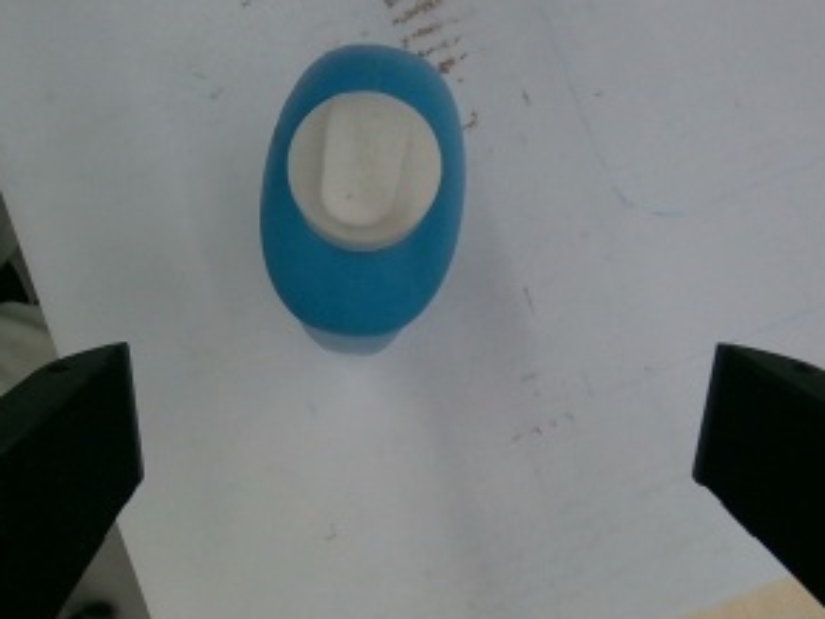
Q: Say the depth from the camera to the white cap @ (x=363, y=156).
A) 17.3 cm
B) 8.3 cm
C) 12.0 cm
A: C)
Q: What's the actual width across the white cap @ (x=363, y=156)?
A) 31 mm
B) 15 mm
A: A)
